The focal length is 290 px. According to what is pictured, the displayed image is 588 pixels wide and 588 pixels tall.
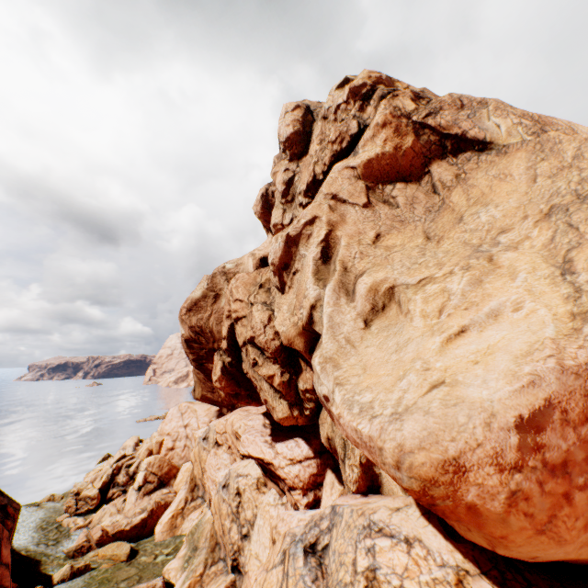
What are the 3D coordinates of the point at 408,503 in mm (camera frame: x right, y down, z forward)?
(3429, 6265, 8812)

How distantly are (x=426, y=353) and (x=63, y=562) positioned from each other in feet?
116

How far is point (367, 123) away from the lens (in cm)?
1564

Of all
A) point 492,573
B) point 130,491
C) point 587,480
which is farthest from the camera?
point 130,491

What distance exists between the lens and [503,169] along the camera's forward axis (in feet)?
38.6

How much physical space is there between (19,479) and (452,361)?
6406 centimetres

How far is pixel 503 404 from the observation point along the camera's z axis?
5.44 meters

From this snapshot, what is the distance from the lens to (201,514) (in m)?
28.4

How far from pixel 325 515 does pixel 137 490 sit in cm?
3136

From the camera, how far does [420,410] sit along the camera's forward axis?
19.0 ft

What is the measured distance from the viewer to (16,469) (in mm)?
48094

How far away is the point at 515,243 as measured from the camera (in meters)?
8.94

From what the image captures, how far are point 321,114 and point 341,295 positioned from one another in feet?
42.7

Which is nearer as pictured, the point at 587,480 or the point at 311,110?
the point at 587,480

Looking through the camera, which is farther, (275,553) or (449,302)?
(275,553)

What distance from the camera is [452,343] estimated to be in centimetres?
677

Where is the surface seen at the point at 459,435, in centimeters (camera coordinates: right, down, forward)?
(296, 253, 524)

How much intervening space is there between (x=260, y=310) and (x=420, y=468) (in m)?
9.67

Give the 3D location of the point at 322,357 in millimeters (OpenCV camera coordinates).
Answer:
(786, 1735, 7988)

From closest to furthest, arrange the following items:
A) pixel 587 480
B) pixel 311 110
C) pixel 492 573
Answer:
pixel 587 480
pixel 492 573
pixel 311 110

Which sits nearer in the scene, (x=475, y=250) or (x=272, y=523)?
(x=475, y=250)

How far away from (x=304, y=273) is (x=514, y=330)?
7.05m

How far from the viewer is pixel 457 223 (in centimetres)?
1076
